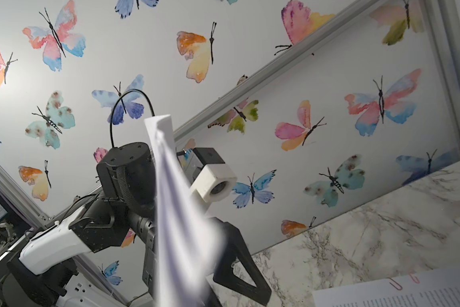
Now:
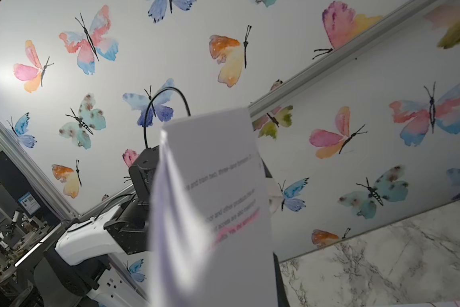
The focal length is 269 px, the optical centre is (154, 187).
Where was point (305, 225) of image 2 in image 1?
[275, 217]
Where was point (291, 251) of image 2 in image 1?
[263, 242]
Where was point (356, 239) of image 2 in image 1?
[322, 226]
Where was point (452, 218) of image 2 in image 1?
[403, 200]
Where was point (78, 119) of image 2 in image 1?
[45, 118]
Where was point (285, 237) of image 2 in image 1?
[256, 229]
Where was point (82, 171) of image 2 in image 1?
[51, 172]
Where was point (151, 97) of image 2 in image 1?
[121, 94]
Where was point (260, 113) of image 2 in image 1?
[227, 107]
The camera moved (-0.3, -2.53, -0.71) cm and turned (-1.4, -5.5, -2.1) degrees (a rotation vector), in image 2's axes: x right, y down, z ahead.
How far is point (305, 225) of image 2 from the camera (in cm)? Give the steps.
Same point in image 1: (275, 217)
Lens distortion: small
Corrected for the turn = (275, 217) rotated by (1.4, 5.5, 2.1) degrees = (306, 217)
Parallax in y = 217 - 225 = -8 px, too small to triangulate
Depth by eye ≈ 75.1 cm
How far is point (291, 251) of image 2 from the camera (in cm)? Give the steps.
Same point in image 1: (263, 242)
Lens distortion: small
Corrected for the turn = (263, 242) rotated by (1.4, 5.5, 2.1) degrees = (292, 242)
Parallax in y = 242 - 251 = -9 px, too small to triangulate
Depth by eye ≈ 79.1 cm
